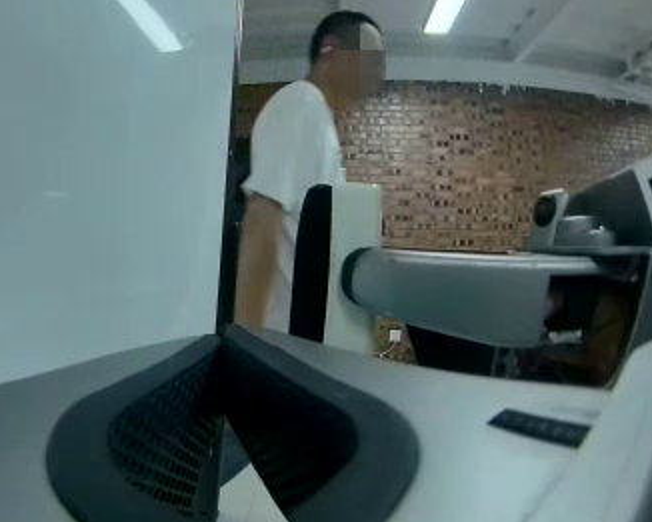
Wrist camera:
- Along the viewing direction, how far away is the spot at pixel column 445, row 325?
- 11.7 centimeters
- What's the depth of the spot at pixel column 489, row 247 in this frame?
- 214.7 centimeters
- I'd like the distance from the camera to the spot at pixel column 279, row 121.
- 55.7 centimeters
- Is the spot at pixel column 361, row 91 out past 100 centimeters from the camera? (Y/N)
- N
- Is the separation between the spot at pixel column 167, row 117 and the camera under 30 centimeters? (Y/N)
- Y
